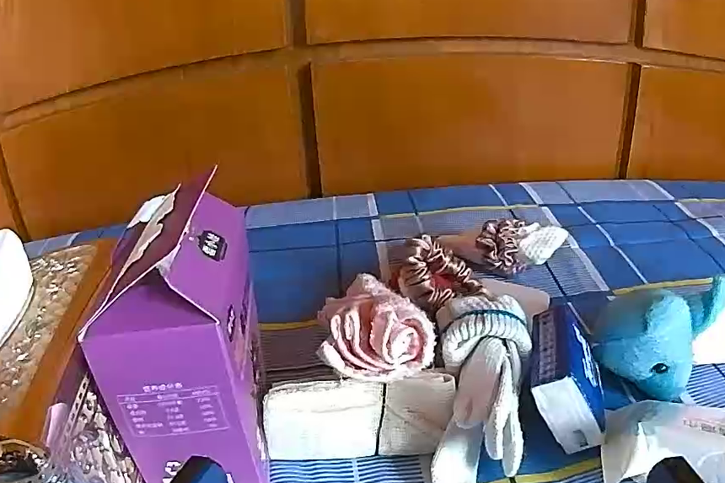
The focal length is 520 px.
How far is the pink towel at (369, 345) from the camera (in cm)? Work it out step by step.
Actual size ≈ 4.9 cm
Edges: (349, 376), (401, 296)
Apparent size = √((401 − 349)² + (376 − 296)²) = 95 px
Distance = focal length × actual size ÷ apparent size = 520 × 4.9 ÷ 95 = 26.8 cm
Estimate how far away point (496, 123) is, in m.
0.563
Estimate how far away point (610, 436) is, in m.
0.258
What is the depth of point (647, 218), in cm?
51.6
